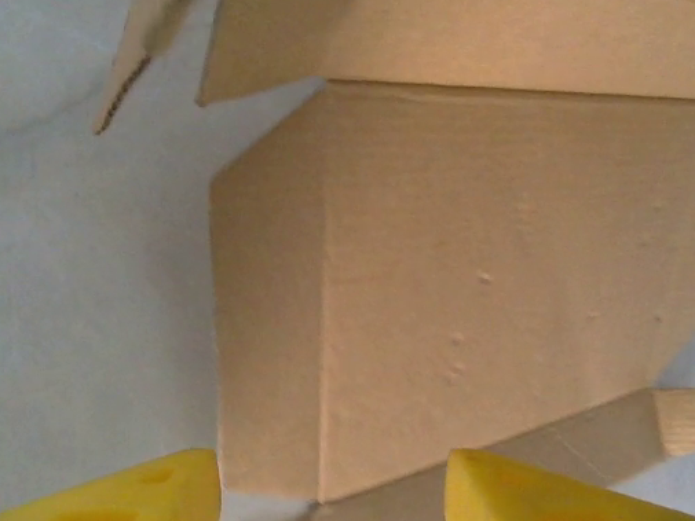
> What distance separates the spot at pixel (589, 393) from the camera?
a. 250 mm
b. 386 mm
a. 250 mm
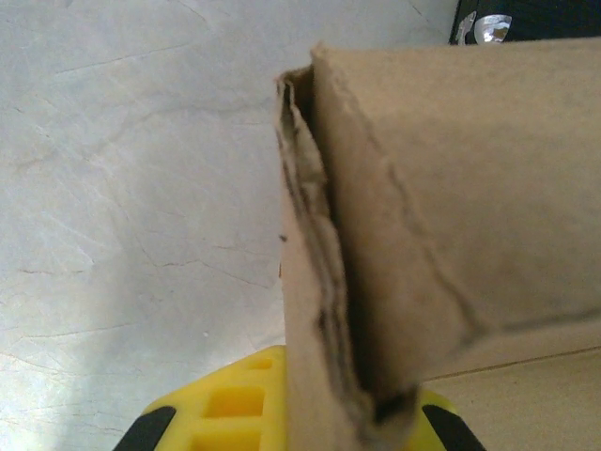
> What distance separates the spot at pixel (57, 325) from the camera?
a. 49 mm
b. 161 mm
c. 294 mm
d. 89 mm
c. 294 mm
